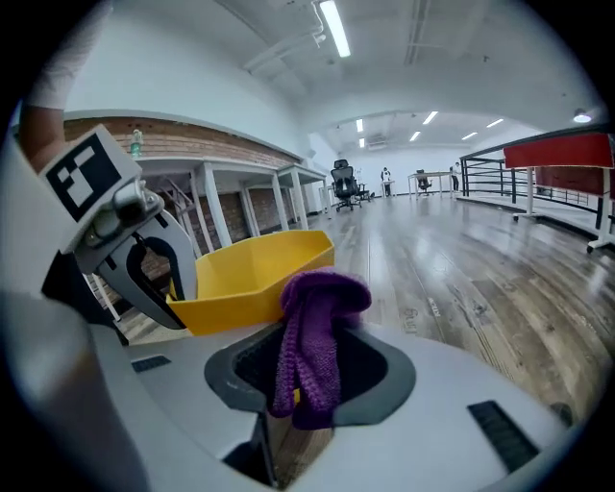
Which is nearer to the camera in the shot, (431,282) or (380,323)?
(380,323)

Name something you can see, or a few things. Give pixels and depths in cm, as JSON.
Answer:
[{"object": "cloth", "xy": [311, 328], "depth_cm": 8.2}]

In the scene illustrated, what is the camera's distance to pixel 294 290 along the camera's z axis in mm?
90

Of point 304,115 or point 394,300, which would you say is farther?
point 304,115

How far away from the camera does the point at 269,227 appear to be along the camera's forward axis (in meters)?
2.178

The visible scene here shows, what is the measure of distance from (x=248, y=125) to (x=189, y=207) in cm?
165.5

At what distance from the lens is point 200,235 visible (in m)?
1.169

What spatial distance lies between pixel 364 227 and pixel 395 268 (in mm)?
926

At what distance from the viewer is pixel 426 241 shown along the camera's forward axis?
0.795 meters

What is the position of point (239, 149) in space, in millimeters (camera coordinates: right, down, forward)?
(-937, -1308, 1612)

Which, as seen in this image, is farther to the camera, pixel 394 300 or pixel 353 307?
pixel 394 300

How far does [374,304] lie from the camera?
1.424 ft

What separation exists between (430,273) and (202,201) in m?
1.753

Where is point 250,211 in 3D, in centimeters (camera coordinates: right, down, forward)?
(-74.1, -44.2, 170.2)

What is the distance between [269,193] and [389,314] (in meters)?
2.247

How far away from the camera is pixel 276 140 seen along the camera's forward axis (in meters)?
2.199

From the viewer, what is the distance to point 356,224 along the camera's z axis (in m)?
1.648

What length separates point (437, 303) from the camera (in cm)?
35.0
